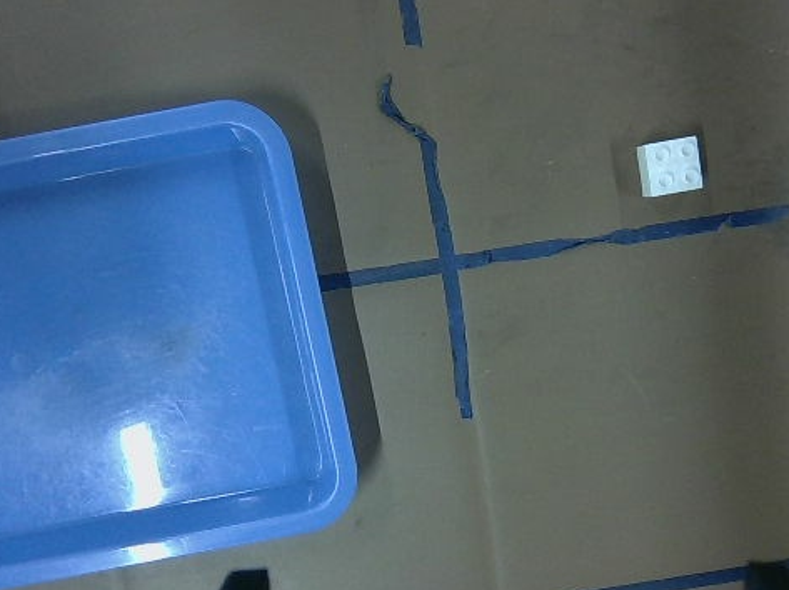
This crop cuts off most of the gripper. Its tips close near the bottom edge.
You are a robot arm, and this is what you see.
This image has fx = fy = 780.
State the distance between the gripper fingertips and the tray located at x=339, y=455.
roughly 32.4 centimeters
The block located at x=671, y=164 within 66 centimeters of the fingers' ends? (yes/no)
yes
